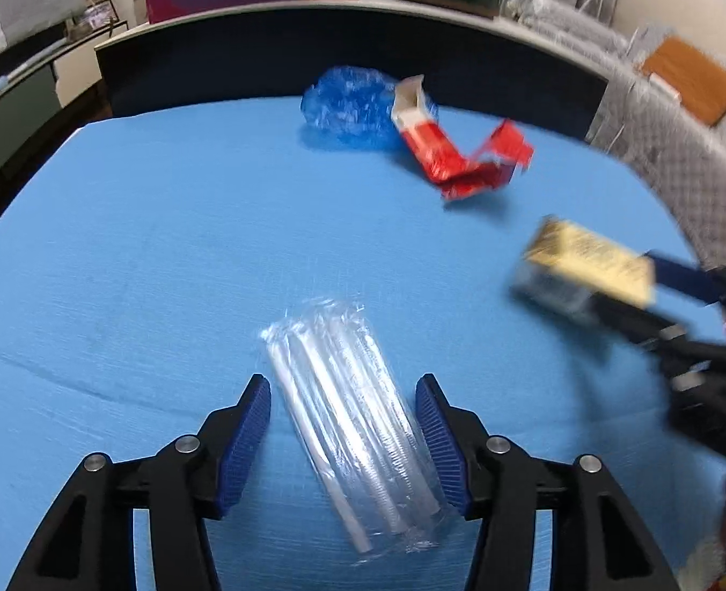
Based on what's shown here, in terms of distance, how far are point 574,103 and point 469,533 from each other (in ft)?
1.32

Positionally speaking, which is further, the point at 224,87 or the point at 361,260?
the point at 224,87

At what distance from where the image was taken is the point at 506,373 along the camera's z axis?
0.14 m

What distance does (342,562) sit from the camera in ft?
0.29

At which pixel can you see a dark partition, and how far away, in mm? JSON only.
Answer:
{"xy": [290, 55], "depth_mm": 252}

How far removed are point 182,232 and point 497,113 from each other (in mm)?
322

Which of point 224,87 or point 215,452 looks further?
point 224,87

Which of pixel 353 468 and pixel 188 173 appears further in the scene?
pixel 188 173

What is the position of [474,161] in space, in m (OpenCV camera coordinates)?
(0.071, -0.084, 0.188)

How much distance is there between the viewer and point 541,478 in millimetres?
67

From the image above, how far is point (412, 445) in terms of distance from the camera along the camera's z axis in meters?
0.12

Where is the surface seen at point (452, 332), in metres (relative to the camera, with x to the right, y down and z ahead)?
(0.041, 0.017, 0.147)

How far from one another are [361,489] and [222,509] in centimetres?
5.9

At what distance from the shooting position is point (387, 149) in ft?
0.75

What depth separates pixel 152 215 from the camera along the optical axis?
6.81 inches

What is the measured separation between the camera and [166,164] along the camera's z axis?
0.20m

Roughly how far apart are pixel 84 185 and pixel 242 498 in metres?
0.26

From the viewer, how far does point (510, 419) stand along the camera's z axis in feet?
0.41
